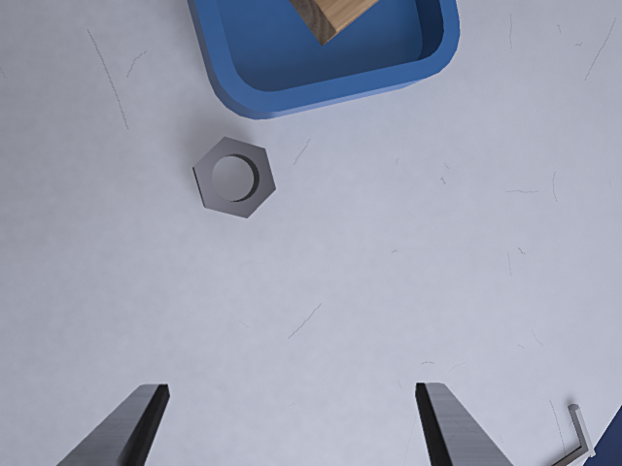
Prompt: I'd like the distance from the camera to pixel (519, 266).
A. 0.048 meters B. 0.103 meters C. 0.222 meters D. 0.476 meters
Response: C. 0.222 meters

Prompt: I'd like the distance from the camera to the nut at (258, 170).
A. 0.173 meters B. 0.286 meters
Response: A. 0.173 meters

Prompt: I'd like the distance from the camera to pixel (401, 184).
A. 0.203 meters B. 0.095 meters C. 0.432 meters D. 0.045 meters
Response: A. 0.203 meters

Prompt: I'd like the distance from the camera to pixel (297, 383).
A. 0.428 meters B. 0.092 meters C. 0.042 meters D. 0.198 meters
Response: D. 0.198 meters

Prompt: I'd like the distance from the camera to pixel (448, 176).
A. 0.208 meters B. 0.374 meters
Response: A. 0.208 meters

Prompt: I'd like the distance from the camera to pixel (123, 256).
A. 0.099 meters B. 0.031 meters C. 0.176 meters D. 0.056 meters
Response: C. 0.176 meters

